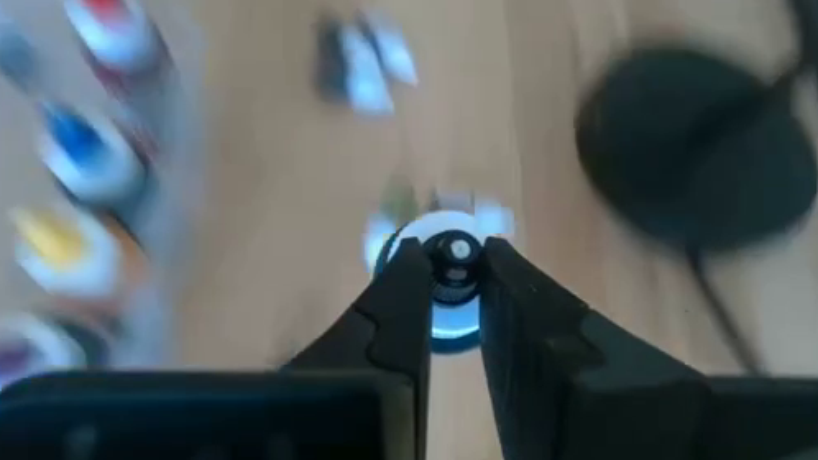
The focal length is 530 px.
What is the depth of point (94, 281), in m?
0.187
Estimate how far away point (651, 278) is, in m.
0.319
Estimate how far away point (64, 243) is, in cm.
17.3
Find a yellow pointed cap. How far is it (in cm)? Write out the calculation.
Pixel: (51, 234)
Edges: (31, 249), (65, 218)
Size in pixels = sqrt((65 - 31)^2 + (249 - 218)^2) = 46 px
Physical size ≈ 1.4 cm
Distance = focal length * physical size / size in pixels = 530 * 1.4 / 46 = 16.1 cm
